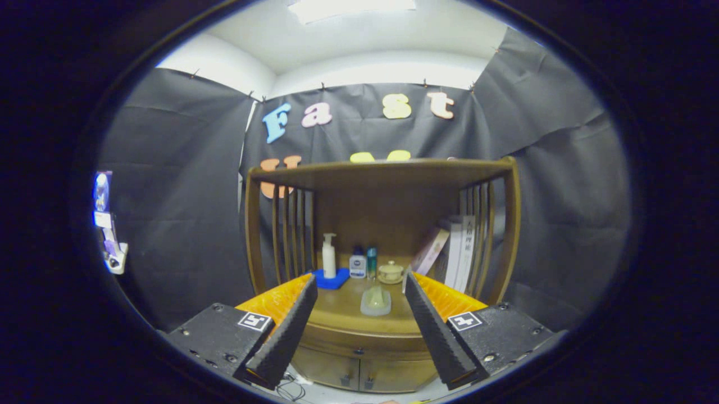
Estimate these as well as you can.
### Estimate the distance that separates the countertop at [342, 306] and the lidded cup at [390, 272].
About 20.6 cm, straight-line.

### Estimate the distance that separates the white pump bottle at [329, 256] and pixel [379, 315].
About 30.1 cm, straight-line.

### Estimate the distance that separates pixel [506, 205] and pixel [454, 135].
About 92.3 cm, straight-line.

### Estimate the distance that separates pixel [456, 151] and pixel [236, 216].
About 152.6 cm, straight-line.

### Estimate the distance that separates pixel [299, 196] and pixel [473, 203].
About 56.9 cm, straight-line.

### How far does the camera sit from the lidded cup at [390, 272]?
About 54.4 cm from the camera.

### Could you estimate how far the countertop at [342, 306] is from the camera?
That's 40.6 cm.

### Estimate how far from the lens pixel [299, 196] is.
Roughly 62.1 cm.

